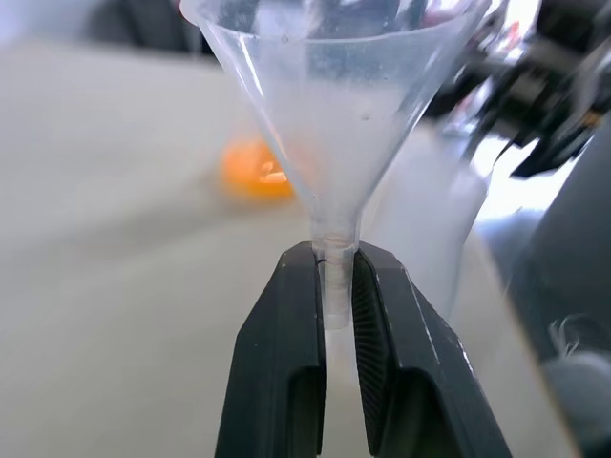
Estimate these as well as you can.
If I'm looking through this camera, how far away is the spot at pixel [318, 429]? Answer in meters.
0.063 m
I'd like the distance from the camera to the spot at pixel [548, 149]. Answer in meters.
0.279 m
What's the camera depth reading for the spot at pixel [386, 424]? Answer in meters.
0.063 m
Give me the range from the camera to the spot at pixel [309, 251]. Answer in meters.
0.085 m
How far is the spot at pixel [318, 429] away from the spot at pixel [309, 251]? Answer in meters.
0.036 m
